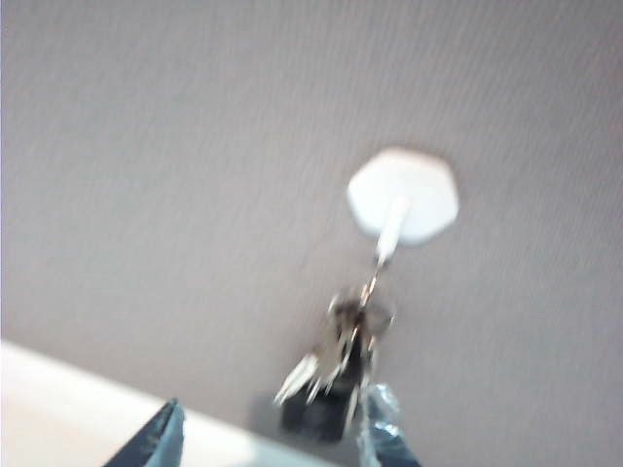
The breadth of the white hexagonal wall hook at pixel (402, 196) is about 0.032 m.
